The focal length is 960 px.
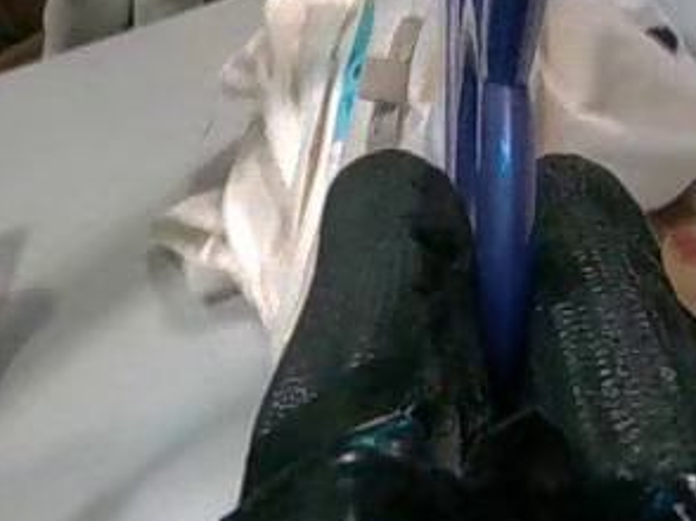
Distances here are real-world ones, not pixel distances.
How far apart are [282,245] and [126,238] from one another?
0.127m

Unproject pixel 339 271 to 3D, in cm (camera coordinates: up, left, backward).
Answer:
(-0.1, 0.1, -7.4)

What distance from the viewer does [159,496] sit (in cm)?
32.1

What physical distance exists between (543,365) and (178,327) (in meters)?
0.346

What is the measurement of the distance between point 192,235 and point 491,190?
37.4 centimetres

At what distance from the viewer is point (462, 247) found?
3.00 inches

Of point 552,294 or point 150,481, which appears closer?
point 552,294

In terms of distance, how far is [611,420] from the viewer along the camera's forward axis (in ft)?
0.203

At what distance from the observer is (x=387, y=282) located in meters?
0.070

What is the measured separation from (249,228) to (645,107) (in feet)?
0.624

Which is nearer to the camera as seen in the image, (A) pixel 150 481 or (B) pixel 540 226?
(B) pixel 540 226

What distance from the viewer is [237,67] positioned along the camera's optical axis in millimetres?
458

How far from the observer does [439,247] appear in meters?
0.074

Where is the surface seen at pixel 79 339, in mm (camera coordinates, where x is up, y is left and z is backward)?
(-33, 115, -423)

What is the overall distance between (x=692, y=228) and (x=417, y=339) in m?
0.274

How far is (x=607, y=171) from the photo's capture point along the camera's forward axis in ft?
0.285

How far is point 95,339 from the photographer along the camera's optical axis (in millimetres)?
418

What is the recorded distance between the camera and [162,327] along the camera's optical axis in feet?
1.334

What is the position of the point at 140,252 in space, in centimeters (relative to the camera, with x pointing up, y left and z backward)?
(0.5, 9.9, -46.9)

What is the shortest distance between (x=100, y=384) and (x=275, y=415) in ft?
1.103
